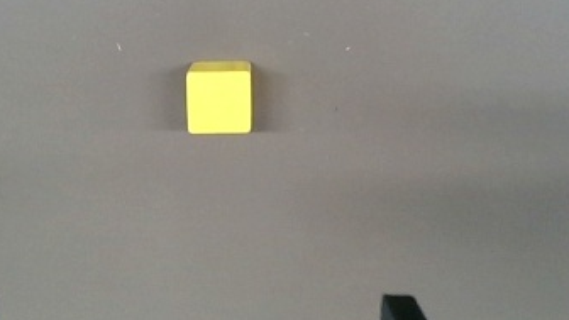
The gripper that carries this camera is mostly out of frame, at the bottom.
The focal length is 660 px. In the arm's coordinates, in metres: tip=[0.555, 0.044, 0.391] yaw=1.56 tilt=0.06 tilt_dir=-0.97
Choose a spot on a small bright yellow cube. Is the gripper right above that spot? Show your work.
Small bright yellow cube: pixel (217, 85)
Going straight down, the gripper lands at: (242, 80)
Offset right in the picture ~ -0.020 m
Offset up in the picture ~ -0.003 m
Picture right, in the arm's axes = (cos(yaw), sin(yaw)) = (cos(1.56), sin(1.56)) = (0.011, 1.000)
Picture up, in the arm's axes = (-sin(yaw), cos(yaw)) = (-1.000, 0.011)
Move = offset right * picture right + offset up * picture up = -0.020 * (0.011, 1.000) + (-0.003) * (-1.000, 0.011) = (0.003, -0.020) m
Goal = tip + move = (0.555, 0.044) + (0.003, -0.020) = (0.558, 0.024) m
Length of the move = sqrt(0.003**2 + (-0.020)**2) = 0.02022 m
Lined up (within 0.02 m)? 0.02022 >= 0.02, so no
